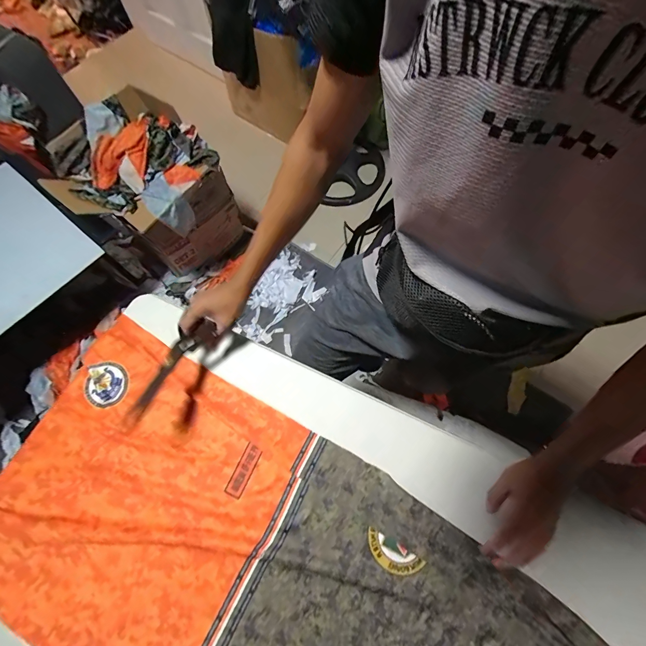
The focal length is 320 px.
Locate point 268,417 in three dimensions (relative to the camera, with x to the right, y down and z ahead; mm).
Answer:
(-93, 162, 553)

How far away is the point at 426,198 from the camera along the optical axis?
0.918 ft

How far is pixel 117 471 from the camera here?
519 mm

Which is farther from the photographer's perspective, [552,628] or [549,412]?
[549,412]

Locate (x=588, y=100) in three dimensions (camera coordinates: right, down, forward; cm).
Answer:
(13.7, -11.5, 16.7)

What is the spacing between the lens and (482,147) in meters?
0.21

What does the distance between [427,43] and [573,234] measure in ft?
0.52

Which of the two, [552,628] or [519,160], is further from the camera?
[552,628]

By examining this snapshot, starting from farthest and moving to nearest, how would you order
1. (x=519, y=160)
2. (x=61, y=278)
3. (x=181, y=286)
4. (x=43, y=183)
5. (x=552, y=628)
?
(x=61, y=278) > (x=181, y=286) > (x=43, y=183) > (x=552, y=628) > (x=519, y=160)

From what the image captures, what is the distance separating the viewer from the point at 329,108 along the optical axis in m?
0.38

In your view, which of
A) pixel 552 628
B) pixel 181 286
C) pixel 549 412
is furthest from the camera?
pixel 181 286

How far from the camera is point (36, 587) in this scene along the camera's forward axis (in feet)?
1.52

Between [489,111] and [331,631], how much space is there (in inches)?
24.51

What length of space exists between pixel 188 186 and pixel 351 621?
3.702 feet

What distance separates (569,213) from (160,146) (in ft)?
3.75

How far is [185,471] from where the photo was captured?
52.2cm

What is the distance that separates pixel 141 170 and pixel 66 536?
970 mm

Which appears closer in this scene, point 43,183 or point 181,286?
point 43,183

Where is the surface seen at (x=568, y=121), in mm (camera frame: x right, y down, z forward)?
(138, -113, 182)

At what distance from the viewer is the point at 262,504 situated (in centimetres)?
50.8

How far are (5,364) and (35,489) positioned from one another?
38.95 inches

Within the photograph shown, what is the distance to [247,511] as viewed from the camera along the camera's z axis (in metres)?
0.50

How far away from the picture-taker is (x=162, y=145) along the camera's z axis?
39.76 inches
